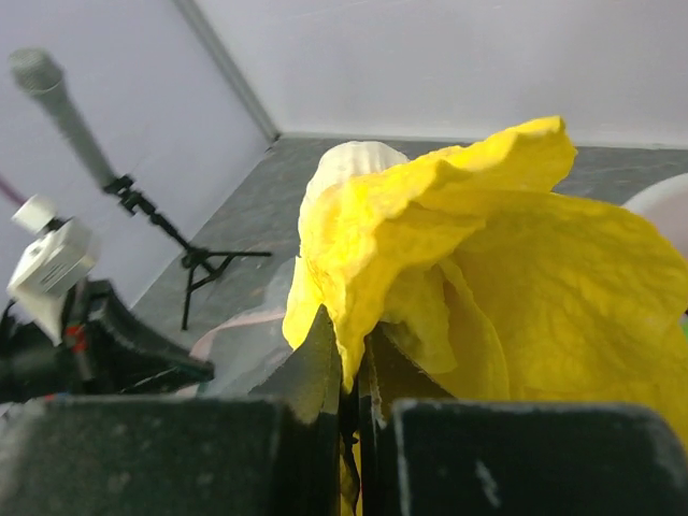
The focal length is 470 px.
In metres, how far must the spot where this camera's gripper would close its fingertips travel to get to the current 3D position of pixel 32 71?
0.53

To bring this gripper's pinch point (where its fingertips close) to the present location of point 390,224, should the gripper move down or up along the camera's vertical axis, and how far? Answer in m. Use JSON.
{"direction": "up", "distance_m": 0.024}

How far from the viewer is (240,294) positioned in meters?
0.76

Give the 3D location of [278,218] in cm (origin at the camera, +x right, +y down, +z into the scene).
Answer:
(-11.7, -7.1, 84.7)

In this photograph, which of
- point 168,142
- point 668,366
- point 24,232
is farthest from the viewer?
point 168,142

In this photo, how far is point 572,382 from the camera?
0.429 feet

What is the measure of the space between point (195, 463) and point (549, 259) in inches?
4.60

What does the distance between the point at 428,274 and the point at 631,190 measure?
543 millimetres

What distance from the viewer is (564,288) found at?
128 mm

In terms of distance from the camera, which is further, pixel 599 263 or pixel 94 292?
pixel 94 292

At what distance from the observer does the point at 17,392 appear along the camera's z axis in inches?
12.91

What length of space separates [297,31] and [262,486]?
2.929ft

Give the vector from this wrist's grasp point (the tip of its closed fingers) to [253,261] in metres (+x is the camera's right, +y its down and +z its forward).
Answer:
(-0.156, -0.011, 0.646)

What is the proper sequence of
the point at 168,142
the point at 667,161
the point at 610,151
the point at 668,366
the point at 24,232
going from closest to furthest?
the point at 668,366
the point at 667,161
the point at 610,151
the point at 24,232
the point at 168,142

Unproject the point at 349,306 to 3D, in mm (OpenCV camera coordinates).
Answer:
(1, 10, 97)

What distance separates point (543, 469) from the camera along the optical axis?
30 millimetres

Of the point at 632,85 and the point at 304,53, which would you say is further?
the point at 304,53

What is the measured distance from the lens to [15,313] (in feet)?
1.12

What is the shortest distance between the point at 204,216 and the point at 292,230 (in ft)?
0.87

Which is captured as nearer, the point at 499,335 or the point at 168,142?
the point at 499,335

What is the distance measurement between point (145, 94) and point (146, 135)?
0.255 feet

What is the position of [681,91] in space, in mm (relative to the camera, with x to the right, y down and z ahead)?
(399, -197, 535)

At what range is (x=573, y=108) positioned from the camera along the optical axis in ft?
2.06

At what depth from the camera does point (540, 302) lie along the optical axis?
0.13 metres

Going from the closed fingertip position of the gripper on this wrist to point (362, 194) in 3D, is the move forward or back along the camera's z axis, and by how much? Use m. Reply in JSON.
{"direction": "back", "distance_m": 0.045}

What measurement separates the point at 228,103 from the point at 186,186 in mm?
205

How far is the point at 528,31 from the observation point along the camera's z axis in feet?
1.92
